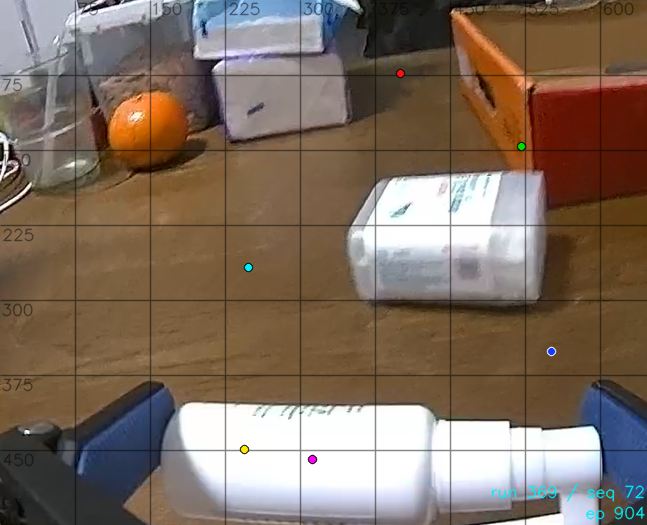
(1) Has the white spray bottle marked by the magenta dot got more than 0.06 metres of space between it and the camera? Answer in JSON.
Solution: {"estimate": true}
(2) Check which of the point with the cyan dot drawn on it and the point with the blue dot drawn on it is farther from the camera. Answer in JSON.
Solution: {"estimate": "point with the cyan dot drawn on it"}
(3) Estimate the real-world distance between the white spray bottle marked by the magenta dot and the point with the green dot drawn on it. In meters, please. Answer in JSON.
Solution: {"estimate_m": 0.278}
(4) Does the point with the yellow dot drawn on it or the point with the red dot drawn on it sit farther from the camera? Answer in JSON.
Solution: {"estimate": "point with the red dot drawn on it"}
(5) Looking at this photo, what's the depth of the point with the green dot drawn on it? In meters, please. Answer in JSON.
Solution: {"estimate_m": 0.361}
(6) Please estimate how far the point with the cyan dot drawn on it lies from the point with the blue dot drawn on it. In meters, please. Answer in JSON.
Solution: {"estimate_m": 0.170}
